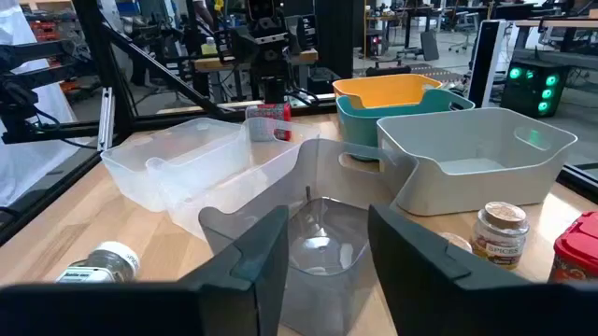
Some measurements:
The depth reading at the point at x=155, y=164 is 366 mm.
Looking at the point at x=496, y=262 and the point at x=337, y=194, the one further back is the point at x=337, y=194.
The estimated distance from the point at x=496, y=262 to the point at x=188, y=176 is 355 mm.
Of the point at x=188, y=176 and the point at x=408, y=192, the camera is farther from the point at x=188, y=176.
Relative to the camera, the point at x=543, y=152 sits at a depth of 355 mm.
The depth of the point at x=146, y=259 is 315 mm.
